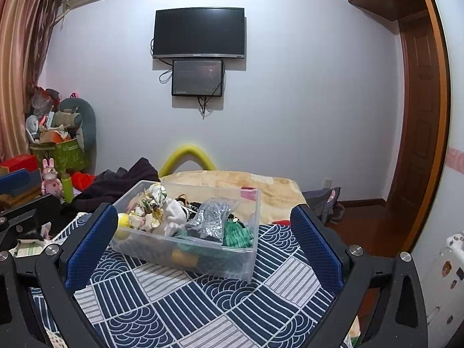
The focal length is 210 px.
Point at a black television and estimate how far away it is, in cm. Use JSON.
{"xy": [199, 32], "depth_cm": 142.6}
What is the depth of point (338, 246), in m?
0.071
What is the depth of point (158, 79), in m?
1.610
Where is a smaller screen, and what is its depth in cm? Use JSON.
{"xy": [198, 77], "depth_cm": 150.5}
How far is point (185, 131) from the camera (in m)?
1.685
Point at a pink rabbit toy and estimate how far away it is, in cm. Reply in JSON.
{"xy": [51, 178], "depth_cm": 93.1}
